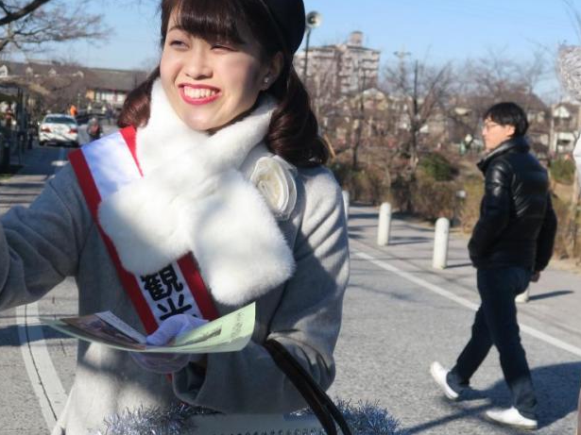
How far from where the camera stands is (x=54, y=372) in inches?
233

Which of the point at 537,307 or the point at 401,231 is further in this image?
the point at 401,231

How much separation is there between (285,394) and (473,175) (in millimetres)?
26667

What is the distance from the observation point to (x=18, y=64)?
68.3 meters

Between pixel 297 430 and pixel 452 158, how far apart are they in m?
27.5

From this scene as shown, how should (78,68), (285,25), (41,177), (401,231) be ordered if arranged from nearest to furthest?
(285,25)
(401,231)
(41,177)
(78,68)

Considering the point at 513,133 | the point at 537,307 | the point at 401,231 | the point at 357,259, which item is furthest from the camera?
the point at 401,231

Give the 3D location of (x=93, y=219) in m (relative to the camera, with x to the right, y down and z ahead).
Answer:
(-0.43, 0.00, 1.85)

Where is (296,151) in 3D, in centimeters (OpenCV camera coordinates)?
(1, -16, 199)

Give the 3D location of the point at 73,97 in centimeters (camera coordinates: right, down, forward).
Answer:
(-1817, -1005, 7110)

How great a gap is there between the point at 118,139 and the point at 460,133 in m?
35.3

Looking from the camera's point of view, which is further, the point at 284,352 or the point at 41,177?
the point at 41,177

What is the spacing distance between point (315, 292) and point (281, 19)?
2.04ft

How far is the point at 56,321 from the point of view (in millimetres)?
1467

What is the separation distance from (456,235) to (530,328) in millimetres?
8725

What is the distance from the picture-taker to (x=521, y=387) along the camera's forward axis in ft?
18.1

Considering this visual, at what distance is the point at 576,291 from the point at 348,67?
2288cm

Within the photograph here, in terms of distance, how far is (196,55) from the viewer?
6.16 feet

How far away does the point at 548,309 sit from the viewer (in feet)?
32.7

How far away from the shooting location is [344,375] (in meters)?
6.53

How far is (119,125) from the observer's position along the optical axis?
2034mm

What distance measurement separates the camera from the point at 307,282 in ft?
6.16

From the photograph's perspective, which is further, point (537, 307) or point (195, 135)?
point (537, 307)
